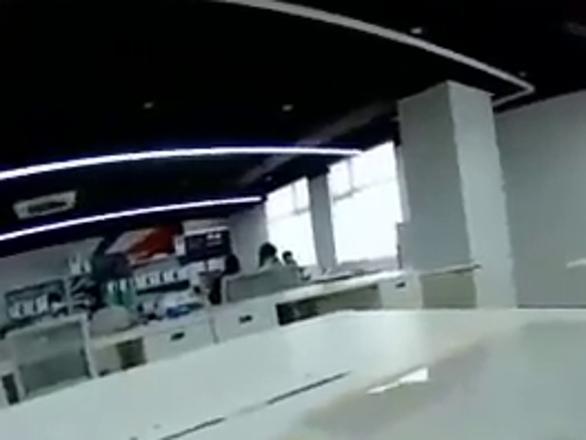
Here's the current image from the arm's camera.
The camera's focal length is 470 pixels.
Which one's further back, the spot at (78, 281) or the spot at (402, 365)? spot at (78, 281)
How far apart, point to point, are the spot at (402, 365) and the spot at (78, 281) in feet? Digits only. 20.5
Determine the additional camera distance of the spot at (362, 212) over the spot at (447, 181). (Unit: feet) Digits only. 5.3
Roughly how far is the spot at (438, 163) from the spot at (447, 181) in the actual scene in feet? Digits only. 0.7
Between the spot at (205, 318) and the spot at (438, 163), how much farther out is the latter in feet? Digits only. 6.5
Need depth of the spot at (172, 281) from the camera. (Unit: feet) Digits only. 20.0
